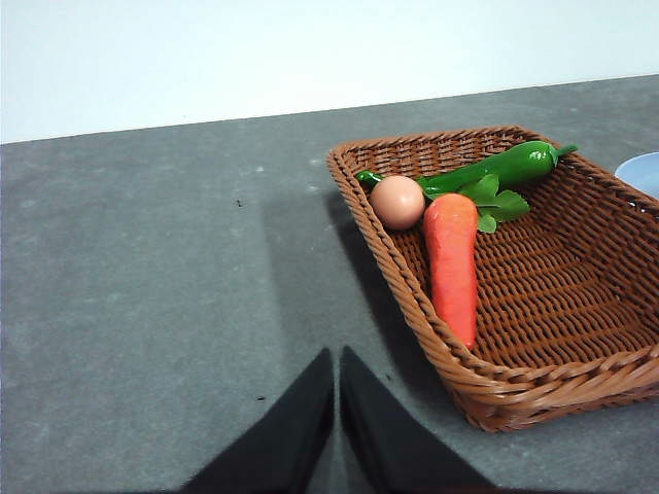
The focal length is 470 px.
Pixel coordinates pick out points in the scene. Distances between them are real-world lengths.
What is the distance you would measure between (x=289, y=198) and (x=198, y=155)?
17.8cm

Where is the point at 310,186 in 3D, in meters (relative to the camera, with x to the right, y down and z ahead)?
(-0.029, -0.065, 0.500)

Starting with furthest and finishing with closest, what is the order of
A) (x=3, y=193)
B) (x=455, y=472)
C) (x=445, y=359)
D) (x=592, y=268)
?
(x=3, y=193), (x=592, y=268), (x=445, y=359), (x=455, y=472)

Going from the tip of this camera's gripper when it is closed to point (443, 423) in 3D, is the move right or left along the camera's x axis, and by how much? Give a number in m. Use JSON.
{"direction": "right", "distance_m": 0.055}

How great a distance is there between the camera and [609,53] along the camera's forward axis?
798 millimetres

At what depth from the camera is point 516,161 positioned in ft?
1.260

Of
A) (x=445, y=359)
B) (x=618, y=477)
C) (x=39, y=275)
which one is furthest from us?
(x=39, y=275)

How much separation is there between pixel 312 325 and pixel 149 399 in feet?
0.353

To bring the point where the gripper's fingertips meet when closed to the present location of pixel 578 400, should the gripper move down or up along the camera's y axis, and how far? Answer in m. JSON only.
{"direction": "down", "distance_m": 0.031}

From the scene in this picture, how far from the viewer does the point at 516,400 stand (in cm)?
18.3

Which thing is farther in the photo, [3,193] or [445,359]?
[3,193]

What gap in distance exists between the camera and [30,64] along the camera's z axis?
601 mm

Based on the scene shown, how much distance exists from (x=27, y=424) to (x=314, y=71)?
582 millimetres

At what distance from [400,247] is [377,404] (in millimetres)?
286

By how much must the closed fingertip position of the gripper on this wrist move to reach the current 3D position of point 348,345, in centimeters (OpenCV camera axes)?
(0.6, 3.3, 17.6)

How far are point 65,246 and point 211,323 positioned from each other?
18.6cm

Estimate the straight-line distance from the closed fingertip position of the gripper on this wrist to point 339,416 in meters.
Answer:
0.146

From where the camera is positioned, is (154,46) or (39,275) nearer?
(39,275)

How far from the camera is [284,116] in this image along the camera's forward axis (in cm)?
71.5

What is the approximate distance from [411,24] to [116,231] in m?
0.513

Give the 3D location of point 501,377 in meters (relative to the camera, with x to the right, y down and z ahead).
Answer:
(0.066, 0.052, 0.188)

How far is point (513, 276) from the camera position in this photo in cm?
33.4

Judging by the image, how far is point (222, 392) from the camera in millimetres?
271

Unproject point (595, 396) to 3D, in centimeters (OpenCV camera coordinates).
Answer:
(10.3, 5.9, 18.7)

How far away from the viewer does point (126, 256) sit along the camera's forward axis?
0.397m

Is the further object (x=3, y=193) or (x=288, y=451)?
(x=3, y=193)

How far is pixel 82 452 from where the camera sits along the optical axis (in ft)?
0.792
